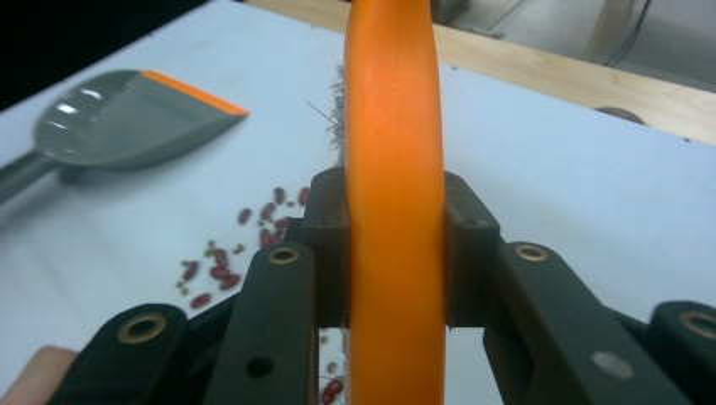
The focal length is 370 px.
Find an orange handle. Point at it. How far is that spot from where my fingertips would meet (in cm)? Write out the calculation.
Where the fingertips would meet: pixel (386, 223), depth: about 11.2 cm
Orange handle: pixel (394, 135), depth: about 6.8 cm
Forward = object depth - fingertip depth = 6.8 - 11.2 = -4.4 cm
Right of the fingertips: about -0.2 cm
Down from the fingertips: about -1.9 cm
Straight-line distance = sqrt(forward^2 + right^2 + down^2) = sqrt((-4.4)^2 + (-0.2)^2 + (-1.9)^2) = 4.8 cm
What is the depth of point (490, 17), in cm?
173.2
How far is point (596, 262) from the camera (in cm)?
23.1
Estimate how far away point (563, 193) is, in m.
0.266
